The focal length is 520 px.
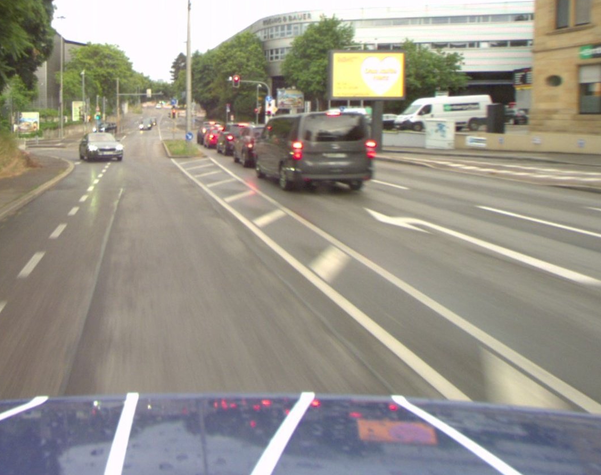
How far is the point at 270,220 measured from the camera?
9.66m

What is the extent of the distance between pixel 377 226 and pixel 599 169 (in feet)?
48.9

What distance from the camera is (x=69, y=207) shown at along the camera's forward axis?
34.5ft

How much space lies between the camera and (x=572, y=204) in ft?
43.7

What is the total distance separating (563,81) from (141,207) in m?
28.6

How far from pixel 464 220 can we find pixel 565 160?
1665 cm

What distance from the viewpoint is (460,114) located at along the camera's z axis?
4130 cm

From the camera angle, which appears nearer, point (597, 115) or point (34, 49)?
point (34, 49)

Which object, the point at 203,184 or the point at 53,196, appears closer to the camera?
the point at 53,196

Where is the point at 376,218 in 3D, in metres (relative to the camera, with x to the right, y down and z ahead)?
(1.18, -0.38, 10.33)

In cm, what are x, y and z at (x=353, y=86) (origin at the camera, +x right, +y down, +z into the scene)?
(280, -883, 3190)

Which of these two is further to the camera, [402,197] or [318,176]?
[402,197]

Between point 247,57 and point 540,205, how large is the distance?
232 ft

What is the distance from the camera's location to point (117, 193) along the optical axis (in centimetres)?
1263

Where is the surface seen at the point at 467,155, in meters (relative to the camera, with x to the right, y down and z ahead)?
(7.90, -4.45, 30.34)

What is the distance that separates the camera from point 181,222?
9.28 m

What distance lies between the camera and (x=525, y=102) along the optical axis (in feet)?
184

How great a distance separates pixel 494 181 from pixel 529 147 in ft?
40.1

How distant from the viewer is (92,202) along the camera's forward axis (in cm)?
1129

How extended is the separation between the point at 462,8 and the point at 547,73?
175 feet

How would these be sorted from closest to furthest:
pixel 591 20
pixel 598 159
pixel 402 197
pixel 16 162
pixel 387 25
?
1. pixel 402 197
2. pixel 16 162
3. pixel 598 159
4. pixel 591 20
5. pixel 387 25

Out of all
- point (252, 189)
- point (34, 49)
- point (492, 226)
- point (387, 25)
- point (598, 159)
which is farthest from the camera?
point (387, 25)

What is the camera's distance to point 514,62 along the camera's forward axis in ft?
266
